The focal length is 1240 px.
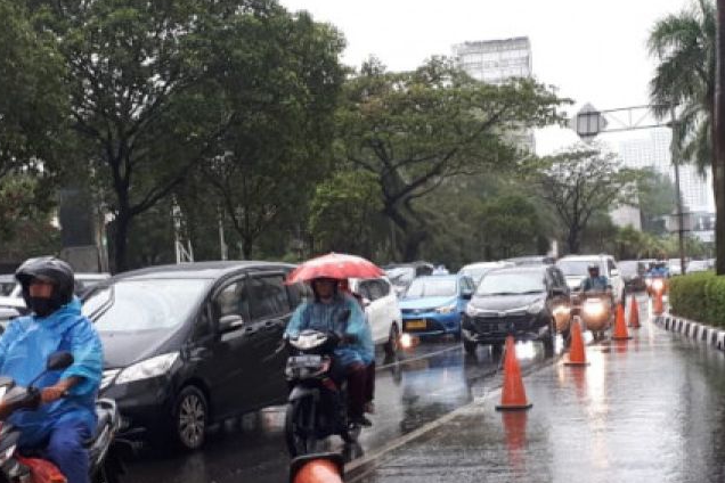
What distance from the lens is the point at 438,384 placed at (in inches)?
651

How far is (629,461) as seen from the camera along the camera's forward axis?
9.51 metres

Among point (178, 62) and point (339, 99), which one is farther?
point (339, 99)

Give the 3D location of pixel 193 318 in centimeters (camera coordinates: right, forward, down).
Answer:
(-155, 1127, 70)

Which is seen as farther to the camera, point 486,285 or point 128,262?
point 128,262

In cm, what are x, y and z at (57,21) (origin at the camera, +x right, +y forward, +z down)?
(-648, 2640, -468)

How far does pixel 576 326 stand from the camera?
17.1 m

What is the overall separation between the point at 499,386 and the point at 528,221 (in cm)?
5215

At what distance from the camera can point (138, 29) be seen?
26.5 m

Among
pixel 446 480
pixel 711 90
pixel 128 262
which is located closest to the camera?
pixel 446 480

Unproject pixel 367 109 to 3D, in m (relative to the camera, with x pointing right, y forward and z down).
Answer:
(0.16, 43.24, -4.53)

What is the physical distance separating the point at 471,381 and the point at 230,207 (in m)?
18.5

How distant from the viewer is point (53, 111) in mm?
23384

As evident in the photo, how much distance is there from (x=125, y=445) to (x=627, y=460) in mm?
4044

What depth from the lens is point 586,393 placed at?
1439cm

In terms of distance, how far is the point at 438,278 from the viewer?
26.8 metres

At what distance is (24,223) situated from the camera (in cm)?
5006

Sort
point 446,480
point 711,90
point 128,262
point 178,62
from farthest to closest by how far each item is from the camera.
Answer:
point 128,262 → point 711,90 → point 178,62 → point 446,480

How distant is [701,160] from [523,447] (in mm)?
51524

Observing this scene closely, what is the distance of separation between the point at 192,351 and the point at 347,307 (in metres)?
1.85

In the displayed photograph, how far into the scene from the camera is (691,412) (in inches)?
479

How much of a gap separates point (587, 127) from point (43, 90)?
15927 millimetres

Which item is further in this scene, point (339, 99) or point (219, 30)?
point (339, 99)
